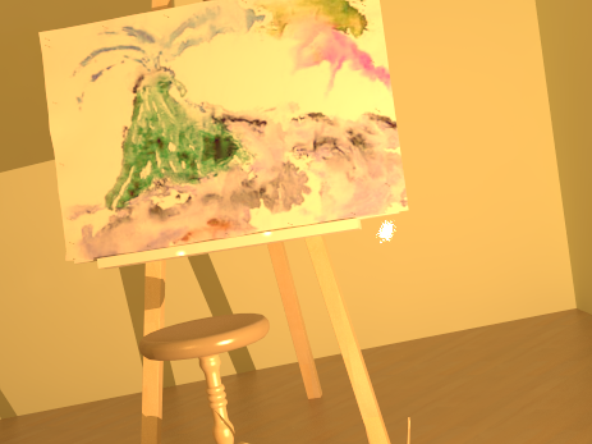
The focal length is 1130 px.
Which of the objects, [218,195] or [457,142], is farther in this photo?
[457,142]

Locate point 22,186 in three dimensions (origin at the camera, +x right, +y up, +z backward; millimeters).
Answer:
(-1164, 148, -4932)

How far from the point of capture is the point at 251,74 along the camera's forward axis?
3.44 m

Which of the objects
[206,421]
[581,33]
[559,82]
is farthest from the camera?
[559,82]

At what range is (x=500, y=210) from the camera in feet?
16.8

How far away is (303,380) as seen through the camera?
431 cm

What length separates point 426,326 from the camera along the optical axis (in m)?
5.13

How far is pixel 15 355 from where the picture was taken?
498 centimetres

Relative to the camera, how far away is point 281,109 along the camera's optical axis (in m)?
3.41

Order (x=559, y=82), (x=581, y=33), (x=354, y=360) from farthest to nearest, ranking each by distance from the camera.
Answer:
(x=559, y=82) > (x=581, y=33) > (x=354, y=360)

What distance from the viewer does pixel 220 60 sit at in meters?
3.46

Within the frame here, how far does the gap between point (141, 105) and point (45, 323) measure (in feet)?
5.87

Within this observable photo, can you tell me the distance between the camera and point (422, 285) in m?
5.12

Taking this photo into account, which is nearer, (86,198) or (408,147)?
(86,198)

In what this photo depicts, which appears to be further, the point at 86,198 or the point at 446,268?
the point at 446,268

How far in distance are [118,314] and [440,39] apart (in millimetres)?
1862

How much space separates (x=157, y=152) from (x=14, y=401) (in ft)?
6.52

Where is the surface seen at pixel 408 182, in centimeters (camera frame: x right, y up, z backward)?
(50, 18, -508)

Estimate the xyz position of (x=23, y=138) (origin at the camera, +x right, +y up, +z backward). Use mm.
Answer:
(-1152, 347, -4921)

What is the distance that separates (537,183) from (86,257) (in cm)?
242

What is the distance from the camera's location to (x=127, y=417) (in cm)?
458

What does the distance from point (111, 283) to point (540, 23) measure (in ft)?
7.24

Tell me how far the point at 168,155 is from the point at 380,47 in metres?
0.71
